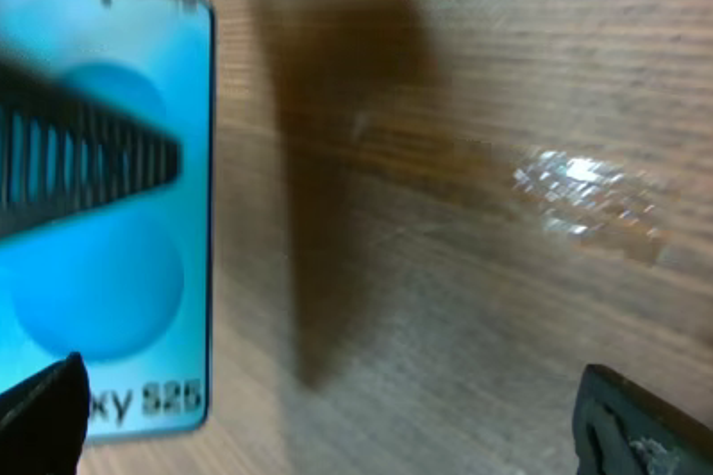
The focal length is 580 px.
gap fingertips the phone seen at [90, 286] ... 10.4 centimetres
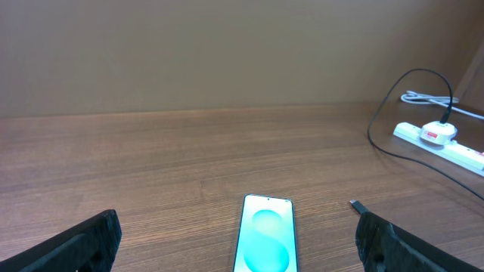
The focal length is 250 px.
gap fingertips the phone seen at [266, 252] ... 20.4 centimetres
